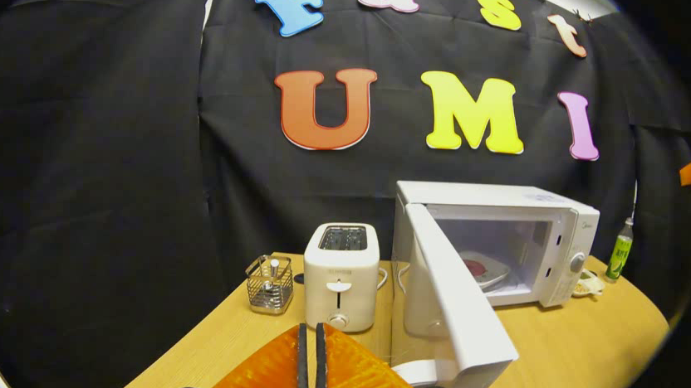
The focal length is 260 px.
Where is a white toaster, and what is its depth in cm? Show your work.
Location: (342, 256)
Edge pixels: (304, 277), (377, 277)
Apparent size = 377 - 304 = 73 px
Physical size ≈ 11.3 cm
Depth = focal length · physical size / apparent size = 260 · 11.3 / 73 = 40.2 cm
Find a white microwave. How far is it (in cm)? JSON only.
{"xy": [490, 240], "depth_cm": 53.8}
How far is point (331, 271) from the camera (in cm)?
38.8
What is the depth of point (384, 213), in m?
0.771
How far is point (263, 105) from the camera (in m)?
0.737
